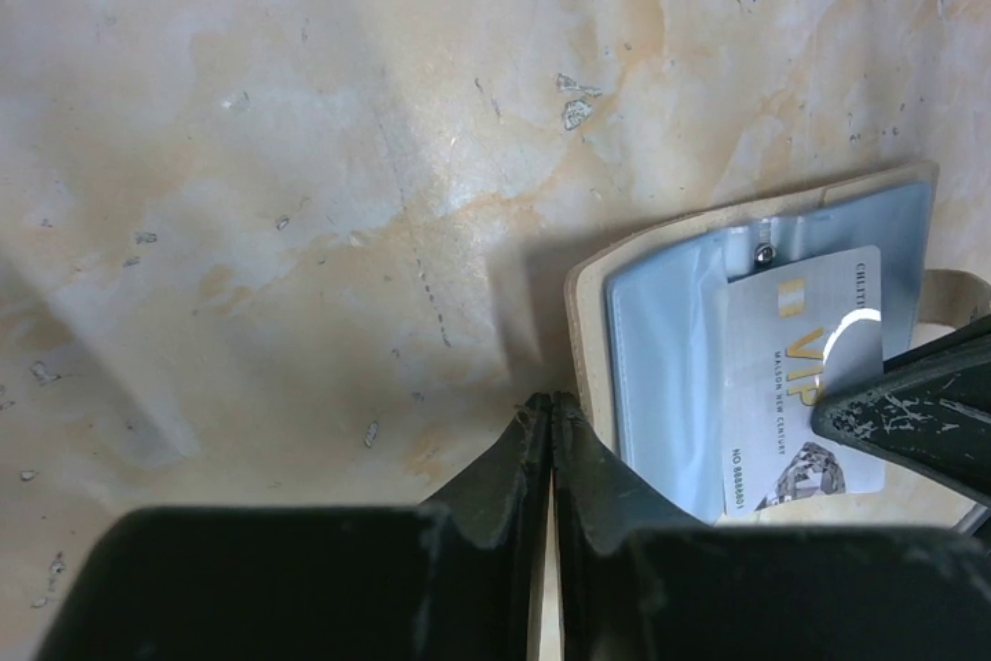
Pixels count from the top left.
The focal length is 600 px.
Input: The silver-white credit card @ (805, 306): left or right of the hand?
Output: right
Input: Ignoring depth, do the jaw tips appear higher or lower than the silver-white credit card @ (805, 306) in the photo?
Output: lower
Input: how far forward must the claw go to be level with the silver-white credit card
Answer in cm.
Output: 3.6
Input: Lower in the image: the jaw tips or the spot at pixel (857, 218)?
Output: the jaw tips
